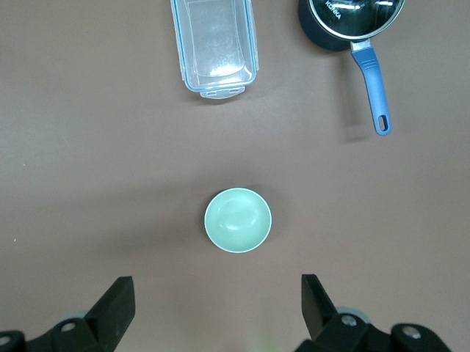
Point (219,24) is 1.7 inches above the tabletop.
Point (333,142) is 0.0 inches above the tabletop.
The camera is 23.5 inches above the tabletop.
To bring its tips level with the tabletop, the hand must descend 17.5 inches.
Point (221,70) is 2.3 inches above the tabletop.
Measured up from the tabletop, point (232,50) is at 2.0 inches.
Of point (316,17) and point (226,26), point (316,17) is higher.
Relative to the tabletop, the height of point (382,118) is 3.1 inches.
